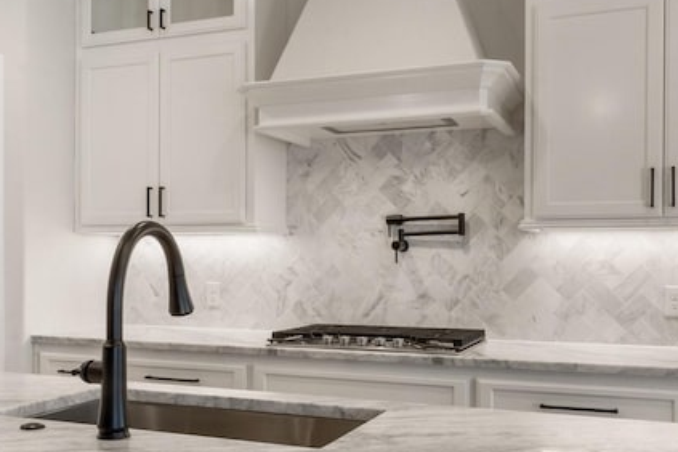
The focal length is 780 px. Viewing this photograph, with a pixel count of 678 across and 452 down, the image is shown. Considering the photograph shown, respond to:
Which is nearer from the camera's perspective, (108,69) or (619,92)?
(619,92)

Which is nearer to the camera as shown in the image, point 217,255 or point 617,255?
point 617,255

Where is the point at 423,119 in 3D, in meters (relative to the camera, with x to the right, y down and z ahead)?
(0.33, -0.41, 3.09)

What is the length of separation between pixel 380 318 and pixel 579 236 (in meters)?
0.93

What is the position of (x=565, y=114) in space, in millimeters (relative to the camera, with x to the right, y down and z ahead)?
(845, -415, 3010)

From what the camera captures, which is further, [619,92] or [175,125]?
[175,125]

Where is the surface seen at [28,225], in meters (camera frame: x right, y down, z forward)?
(-1.42, 0.00, 3.51)

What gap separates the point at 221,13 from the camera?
11.8 ft

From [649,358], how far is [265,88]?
5.83 ft

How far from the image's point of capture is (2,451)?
4.00ft

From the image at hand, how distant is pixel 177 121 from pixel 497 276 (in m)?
1.61

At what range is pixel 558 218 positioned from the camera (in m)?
3.00

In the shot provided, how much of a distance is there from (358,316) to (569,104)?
4.33 ft

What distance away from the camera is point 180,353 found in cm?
326

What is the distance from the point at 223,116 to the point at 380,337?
4.11ft

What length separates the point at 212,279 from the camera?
154 inches

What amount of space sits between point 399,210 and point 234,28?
1106mm

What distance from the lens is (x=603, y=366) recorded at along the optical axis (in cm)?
265

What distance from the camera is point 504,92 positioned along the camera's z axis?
3.10 meters

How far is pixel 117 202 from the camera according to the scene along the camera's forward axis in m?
3.71
